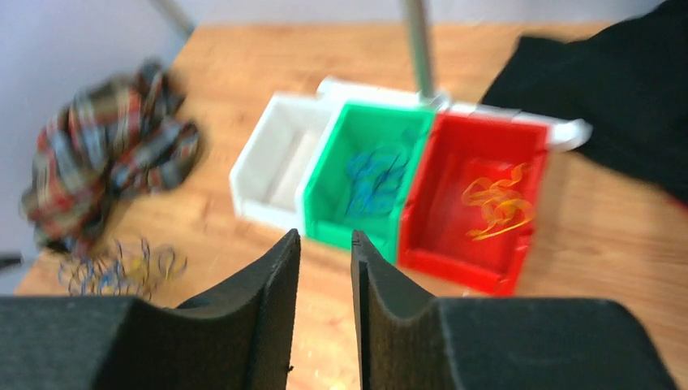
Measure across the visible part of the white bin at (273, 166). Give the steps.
True size: about 18.5 cm
Edges: (262, 222), (298, 95)
Size in pixels = sqrt((298 - 262)^2 + (222 - 95)^2) = 132 px
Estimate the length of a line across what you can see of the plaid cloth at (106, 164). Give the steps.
True size: about 18.3 cm
Edges: (64, 108), (130, 197)
Size in pixels = sqrt((130 - 64)^2 + (197 - 108)^2) = 111 px
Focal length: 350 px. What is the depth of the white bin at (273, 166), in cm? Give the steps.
Depth = focal length * true size / size in pixels = 350 * 18.5 / 132 = 49.1 cm
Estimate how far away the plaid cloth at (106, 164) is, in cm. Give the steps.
Depth = focal length * true size / size in pixels = 350 * 18.3 / 111 = 57.7 cm
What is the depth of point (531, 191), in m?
0.33
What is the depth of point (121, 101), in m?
0.59
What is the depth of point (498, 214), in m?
0.40
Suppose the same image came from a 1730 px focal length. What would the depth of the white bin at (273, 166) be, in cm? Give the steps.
Depth = focal length * true size / size in pixels = 1730 * 18.5 / 132 = 242.5 cm
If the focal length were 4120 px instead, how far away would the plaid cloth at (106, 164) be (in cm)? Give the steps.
Depth = focal length * true size / size in pixels = 4120 * 18.3 / 111 = 679.2 cm
